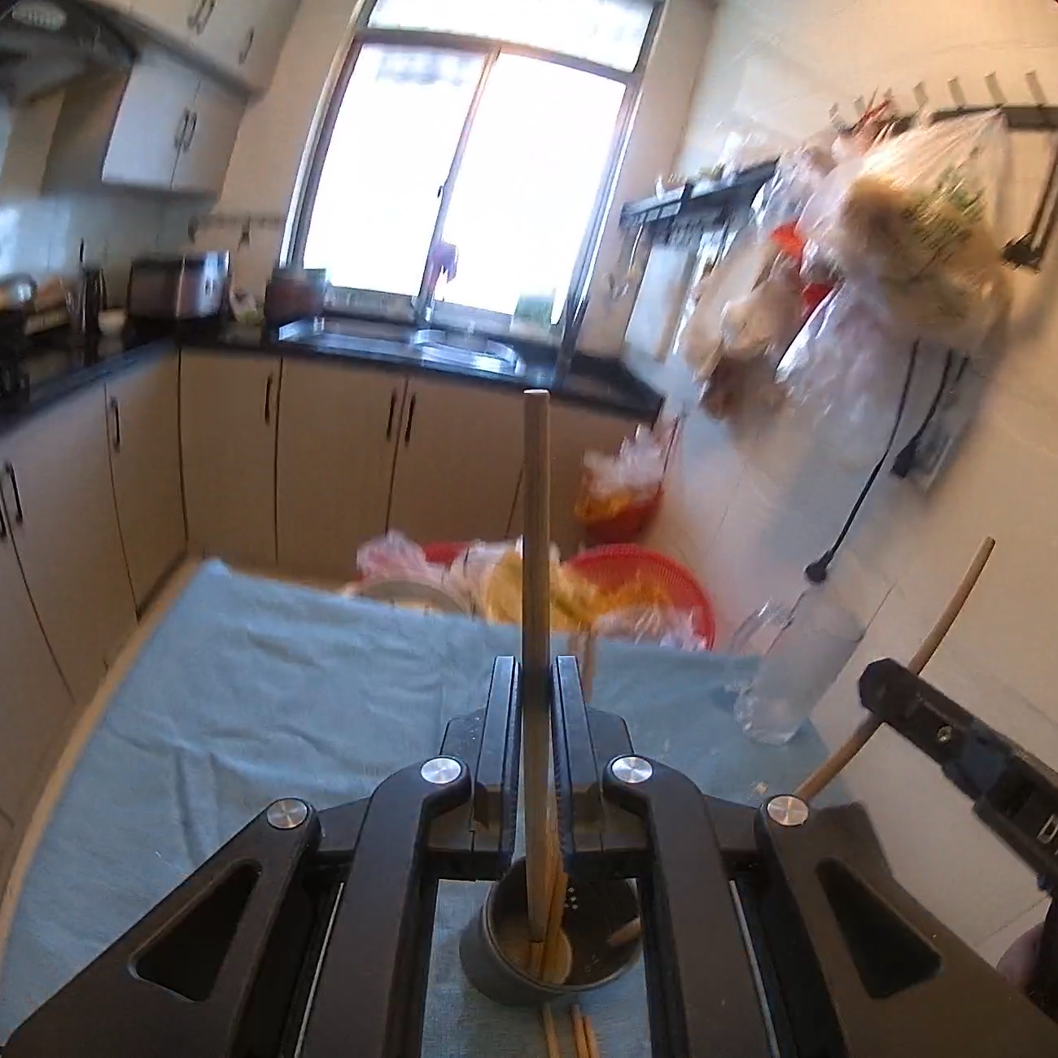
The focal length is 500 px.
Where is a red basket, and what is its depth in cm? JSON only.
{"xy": [614, 563], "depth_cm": 98.0}
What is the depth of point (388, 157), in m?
1.433
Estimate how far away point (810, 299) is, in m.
0.632
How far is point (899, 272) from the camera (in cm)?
37.0
